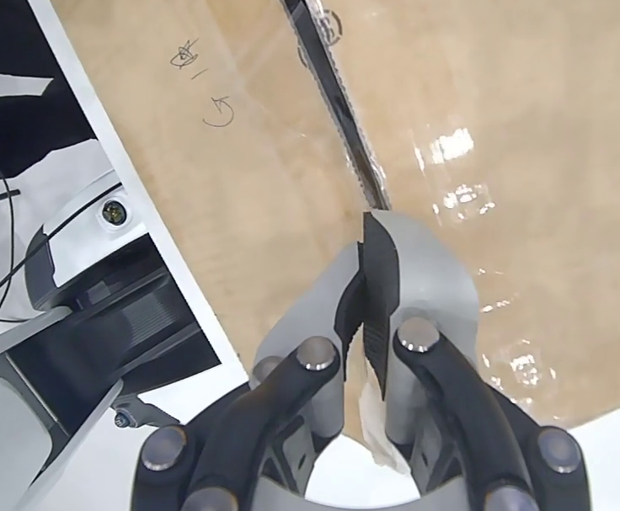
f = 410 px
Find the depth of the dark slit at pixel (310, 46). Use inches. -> 5.3in
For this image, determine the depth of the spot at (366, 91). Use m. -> 0.130m
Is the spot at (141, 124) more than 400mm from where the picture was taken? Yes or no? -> No
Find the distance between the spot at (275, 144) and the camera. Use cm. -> 15.5cm
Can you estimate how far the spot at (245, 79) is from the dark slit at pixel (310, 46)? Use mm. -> 28mm
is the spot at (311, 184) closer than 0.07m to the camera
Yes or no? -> No
